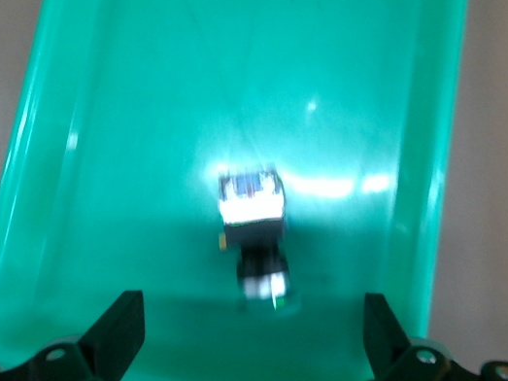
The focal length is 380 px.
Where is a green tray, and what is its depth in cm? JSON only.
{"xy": [196, 54], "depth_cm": 24.7}
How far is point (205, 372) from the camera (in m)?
0.210
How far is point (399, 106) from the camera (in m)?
0.240
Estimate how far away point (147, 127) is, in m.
0.243
